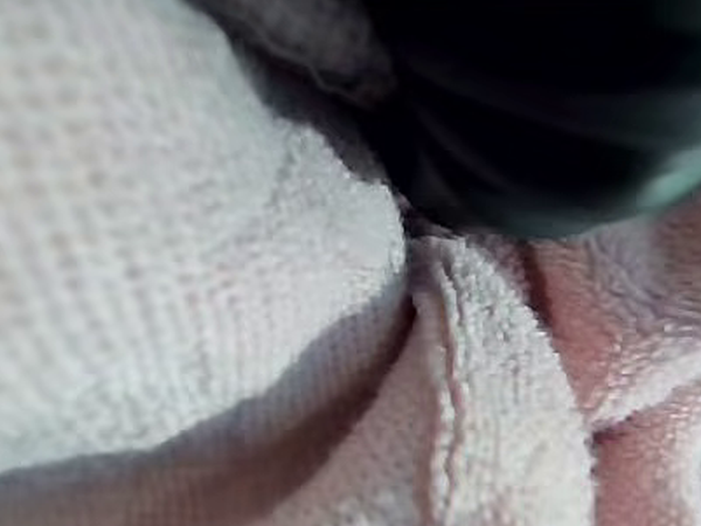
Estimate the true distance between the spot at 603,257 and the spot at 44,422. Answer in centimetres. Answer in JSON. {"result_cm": 7.1}
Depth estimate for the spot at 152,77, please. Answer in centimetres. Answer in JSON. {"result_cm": 5.3}
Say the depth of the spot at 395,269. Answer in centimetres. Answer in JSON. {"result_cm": 6.6}
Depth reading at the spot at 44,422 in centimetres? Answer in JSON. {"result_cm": 5.5}
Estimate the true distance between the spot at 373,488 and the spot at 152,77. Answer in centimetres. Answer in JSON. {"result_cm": 5.2}
